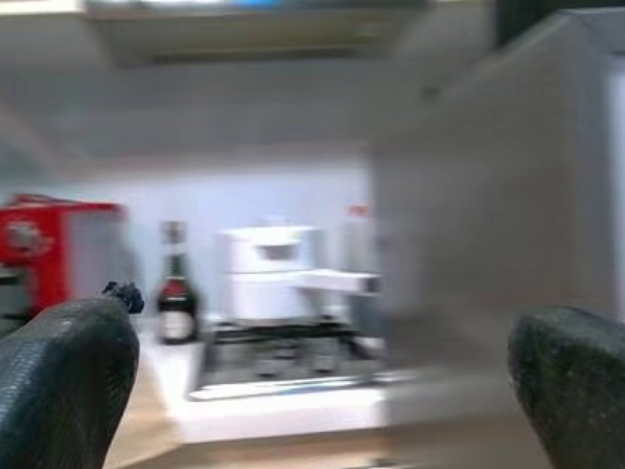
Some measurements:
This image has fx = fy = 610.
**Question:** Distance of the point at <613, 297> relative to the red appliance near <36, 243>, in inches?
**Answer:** 34.9 inches

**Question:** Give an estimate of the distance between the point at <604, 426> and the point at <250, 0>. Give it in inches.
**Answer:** 38.5 inches

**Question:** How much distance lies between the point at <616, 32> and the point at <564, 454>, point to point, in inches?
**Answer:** 11.4 inches

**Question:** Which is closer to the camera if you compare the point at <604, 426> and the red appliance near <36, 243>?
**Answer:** the point at <604, 426>

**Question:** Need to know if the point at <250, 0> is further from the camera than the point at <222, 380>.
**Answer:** yes

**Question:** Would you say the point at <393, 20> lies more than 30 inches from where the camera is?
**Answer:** yes

